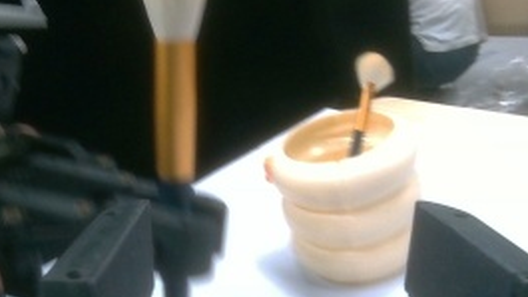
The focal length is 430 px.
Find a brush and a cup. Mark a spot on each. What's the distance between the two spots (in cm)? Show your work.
Brush: at (373, 72), depth ~ 31.0 cm
Cup: at (351, 194), depth ~ 26.6 cm
Difference in the image plane ~ 9.2 cm
Depth difference = 31.0 - 26.6 = 4.4 cm
Straight-line distance = sqrt(difference in the image plane**2 + depth difference**2) = sqrt(9.2**2 + 4.4**2) = 10.2 cm
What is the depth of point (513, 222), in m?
0.32
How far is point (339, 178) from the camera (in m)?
0.26
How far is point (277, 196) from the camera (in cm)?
44.5
